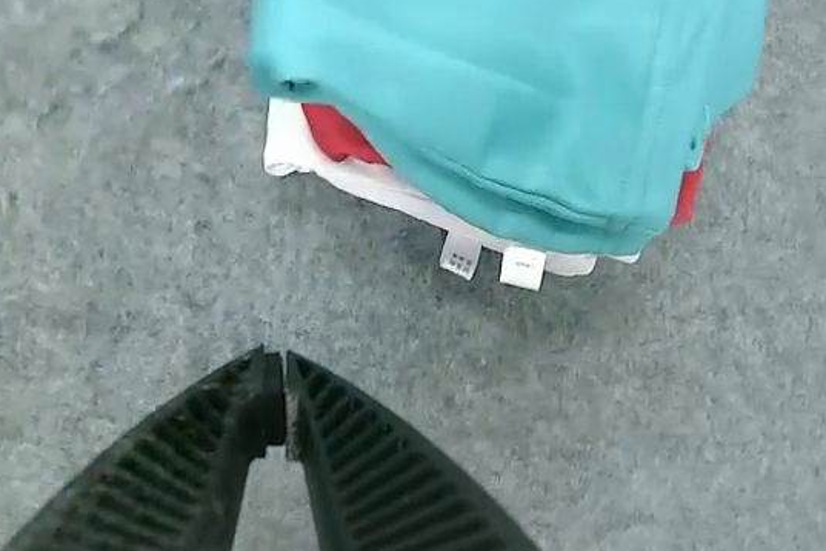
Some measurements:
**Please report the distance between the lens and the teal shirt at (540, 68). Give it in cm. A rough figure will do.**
Approx. 22 cm.

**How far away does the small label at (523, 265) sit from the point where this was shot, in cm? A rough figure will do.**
Approx. 24 cm.

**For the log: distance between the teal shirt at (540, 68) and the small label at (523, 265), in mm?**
Approx. 64 mm.

